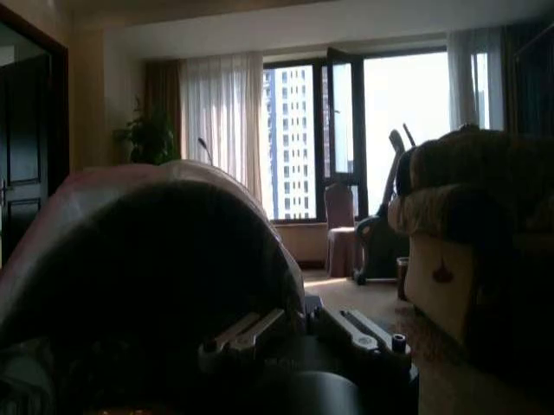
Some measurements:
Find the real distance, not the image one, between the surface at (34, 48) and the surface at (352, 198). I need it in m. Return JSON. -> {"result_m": 4.02}
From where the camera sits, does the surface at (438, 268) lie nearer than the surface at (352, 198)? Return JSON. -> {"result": true}
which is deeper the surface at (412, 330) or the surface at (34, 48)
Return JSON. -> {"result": "surface at (34, 48)"}
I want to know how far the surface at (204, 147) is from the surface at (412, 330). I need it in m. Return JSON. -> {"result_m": 2.98}
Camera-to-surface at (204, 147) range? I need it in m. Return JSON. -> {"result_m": 3.76}
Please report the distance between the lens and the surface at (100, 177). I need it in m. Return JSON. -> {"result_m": 0.22}
